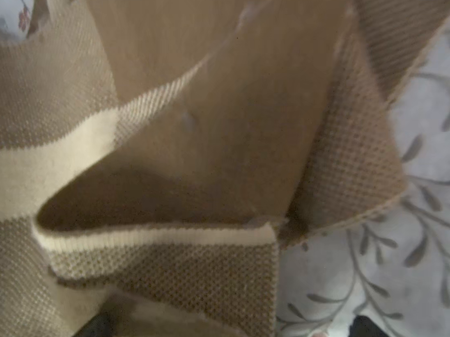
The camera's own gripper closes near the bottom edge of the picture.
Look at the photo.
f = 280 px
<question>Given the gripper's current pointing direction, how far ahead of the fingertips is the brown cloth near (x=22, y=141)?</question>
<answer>Approximately 5.6 cm.</answer>
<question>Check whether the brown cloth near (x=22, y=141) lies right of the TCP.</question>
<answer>No.</answer>
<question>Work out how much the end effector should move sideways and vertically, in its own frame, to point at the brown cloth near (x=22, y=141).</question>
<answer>Left: 9.7 cm / up: 4.5 cm.</answer>
